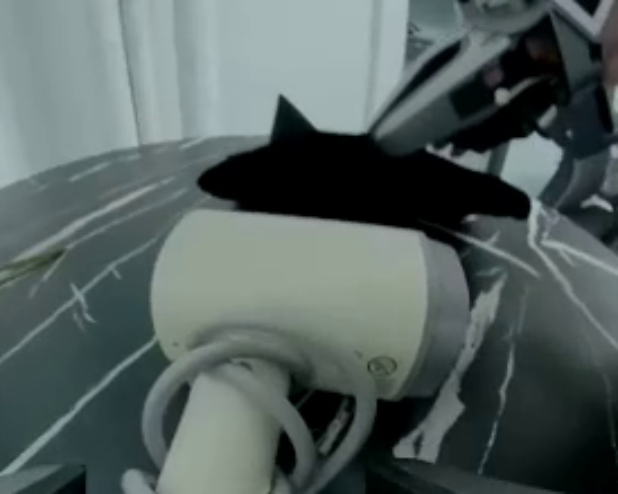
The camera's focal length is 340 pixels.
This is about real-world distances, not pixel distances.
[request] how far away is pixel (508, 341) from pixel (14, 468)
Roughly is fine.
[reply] approximately 27 cm
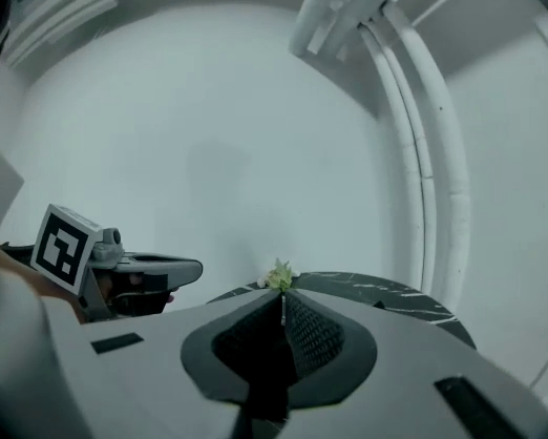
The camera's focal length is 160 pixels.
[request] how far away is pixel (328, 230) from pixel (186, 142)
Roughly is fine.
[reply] approximately 79 cm
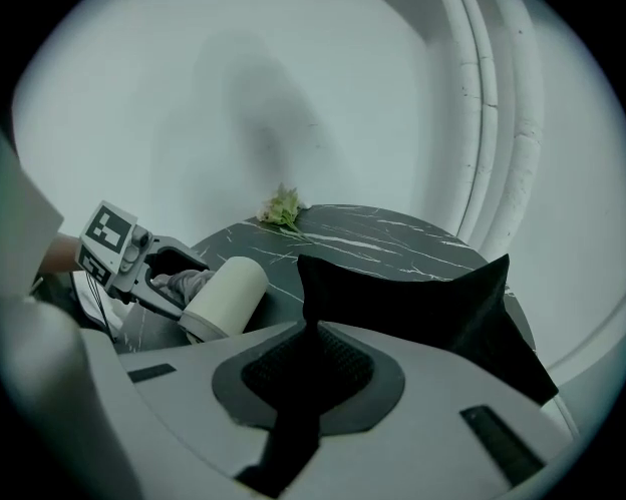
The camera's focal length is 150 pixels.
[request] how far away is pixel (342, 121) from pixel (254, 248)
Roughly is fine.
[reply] approximately 53 cm
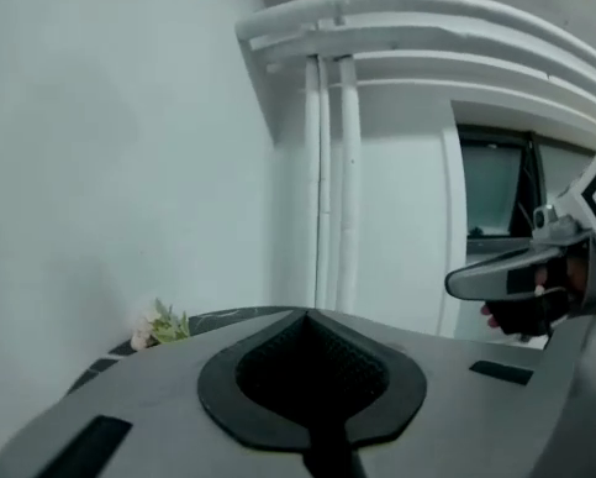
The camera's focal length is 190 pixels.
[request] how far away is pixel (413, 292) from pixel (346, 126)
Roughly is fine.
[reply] approximately 93 cm
